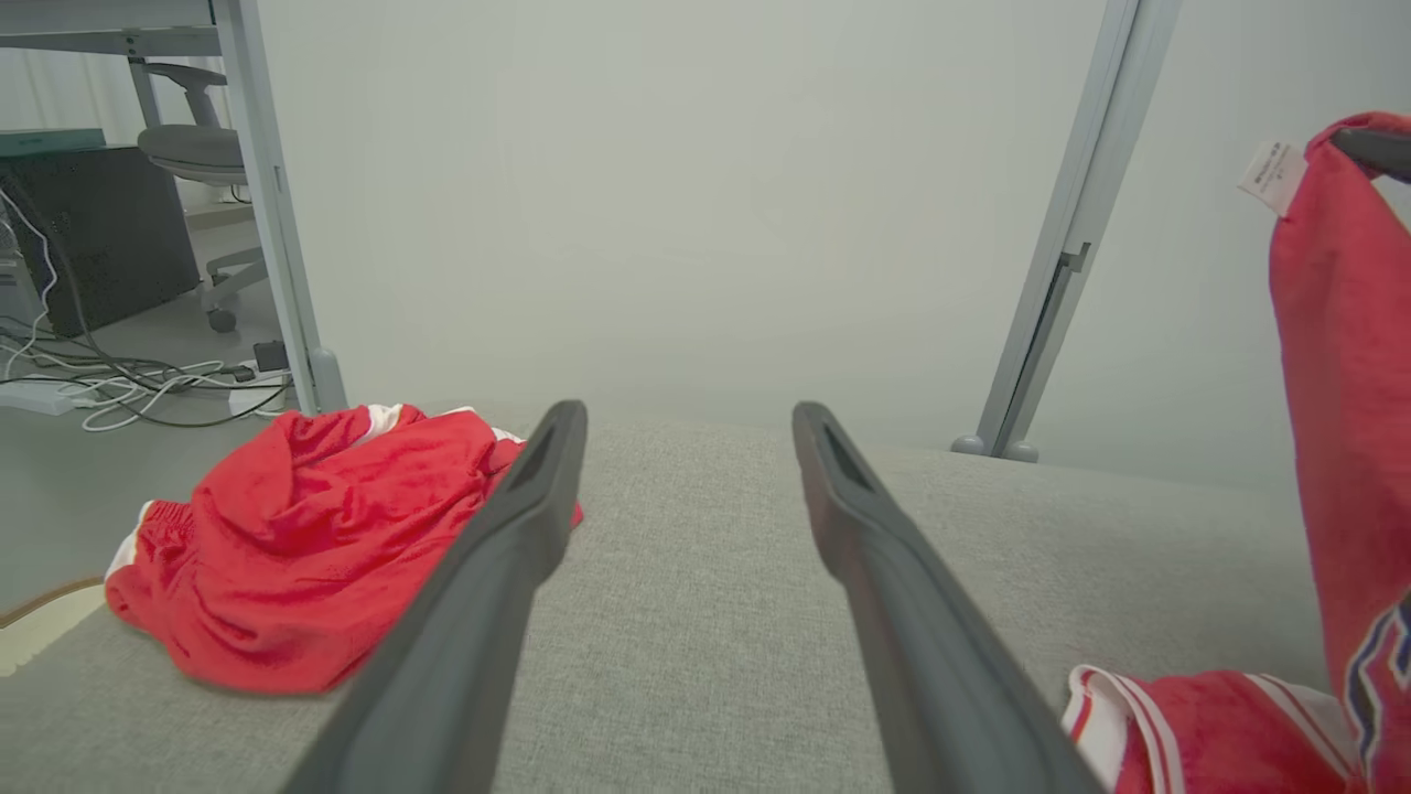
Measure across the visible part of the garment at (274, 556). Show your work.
Physical size: about 16.9 cm
Opposite edges: (187, 673), (387, 407)
Size in pixels = sqrt((387 - 187)^2 + (673 - 407)^2) = 333 px
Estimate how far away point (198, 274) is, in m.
1.628
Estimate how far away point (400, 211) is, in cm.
70.9
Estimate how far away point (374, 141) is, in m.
0.676
